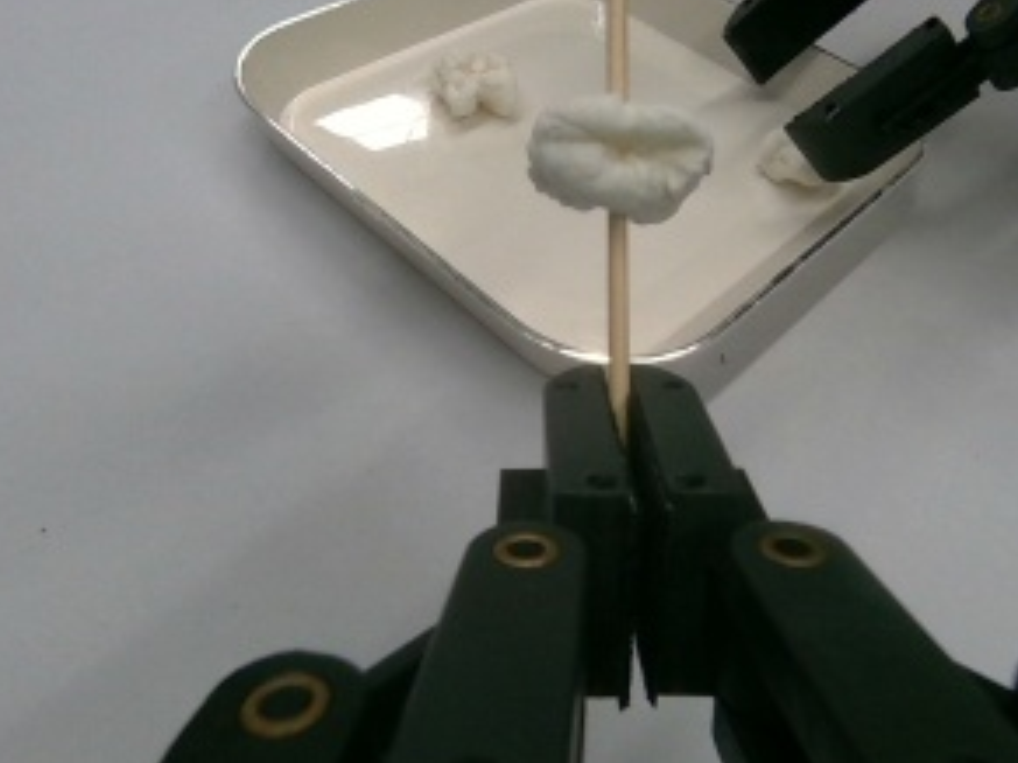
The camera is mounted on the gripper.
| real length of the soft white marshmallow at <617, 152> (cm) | 2.1 |
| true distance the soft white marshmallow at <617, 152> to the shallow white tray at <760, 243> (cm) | 12.1 |
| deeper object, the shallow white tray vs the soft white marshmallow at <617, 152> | shallow white tray |
